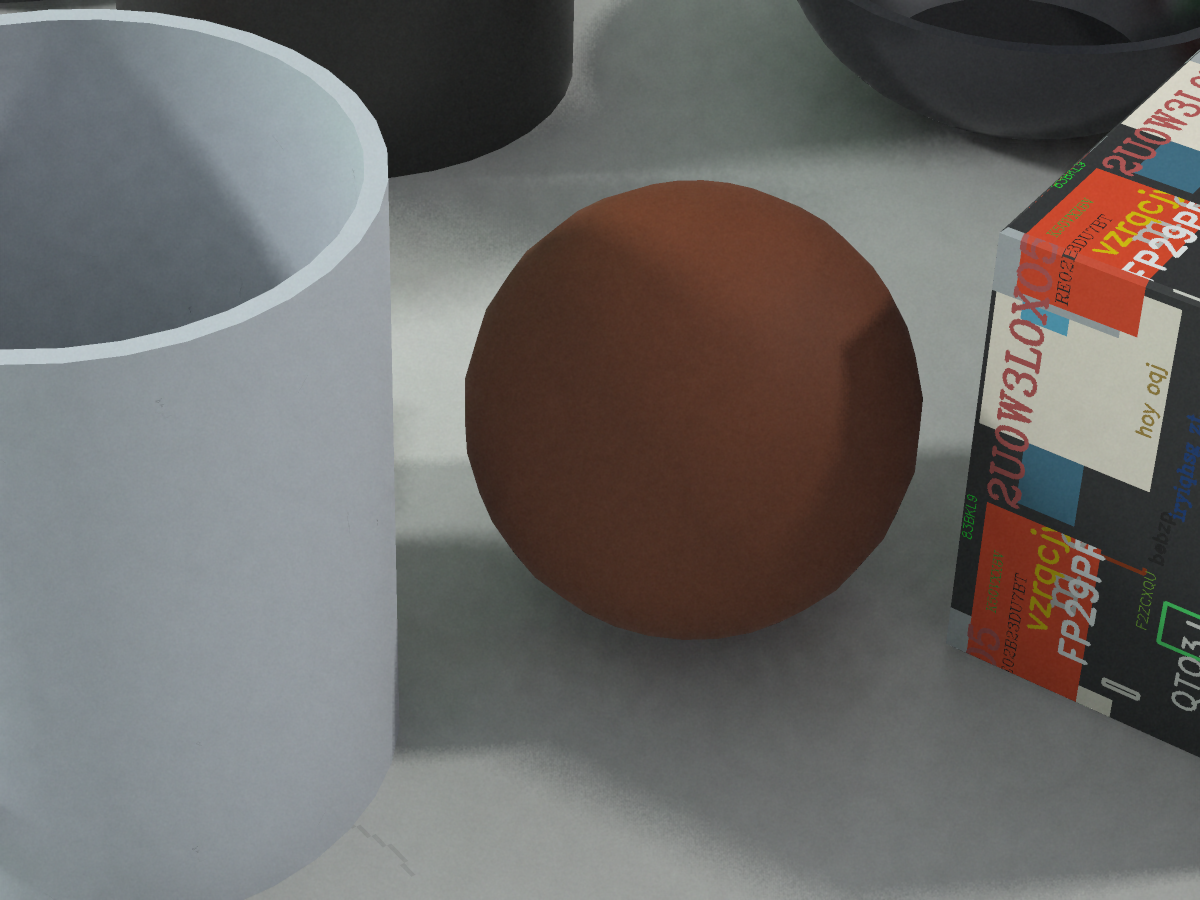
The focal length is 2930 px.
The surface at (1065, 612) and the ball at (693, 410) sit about 7 centimetres from each other.
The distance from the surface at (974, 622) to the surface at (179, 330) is 15 centimetres.
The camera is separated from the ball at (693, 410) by 39 centimetres.
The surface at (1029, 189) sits 54 centimetres from the camera.
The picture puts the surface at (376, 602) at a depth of 39 centimetres.
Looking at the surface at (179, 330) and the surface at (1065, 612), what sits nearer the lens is the surface at (179, 330).
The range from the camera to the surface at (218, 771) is 38 centimetres.
